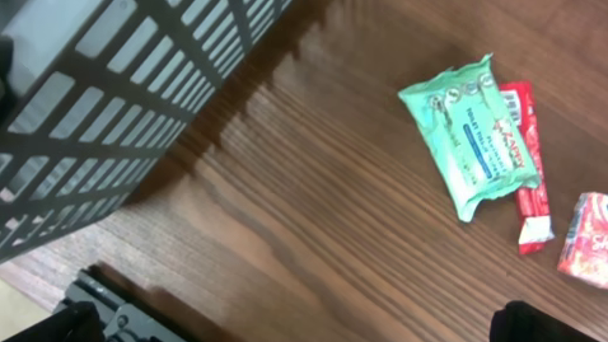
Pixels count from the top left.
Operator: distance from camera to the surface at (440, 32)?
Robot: Looks like 379 mm.
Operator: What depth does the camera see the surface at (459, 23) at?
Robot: I'd estimate 379 mm.
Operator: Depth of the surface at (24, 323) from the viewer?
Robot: Its depth is about 379 mm.
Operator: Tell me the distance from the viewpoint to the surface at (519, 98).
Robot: Its depth is about 369 mm.
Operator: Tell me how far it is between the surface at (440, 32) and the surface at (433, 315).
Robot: Somewhere around 258 mm.
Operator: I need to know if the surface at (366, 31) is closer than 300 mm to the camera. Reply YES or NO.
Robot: NO
